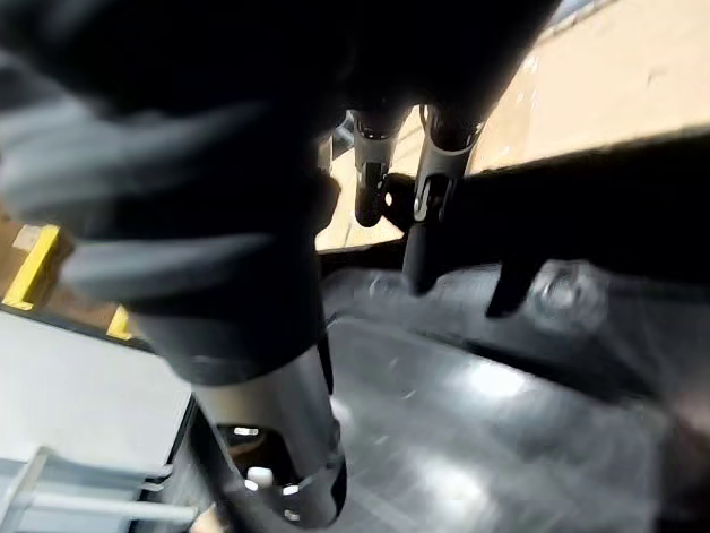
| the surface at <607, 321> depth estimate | 0.149 m. |
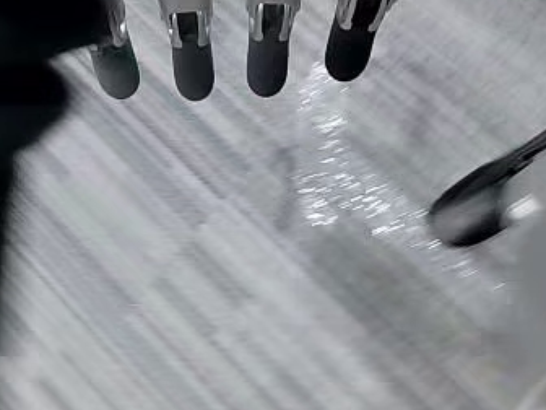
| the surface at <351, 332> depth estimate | 0.644 m. |
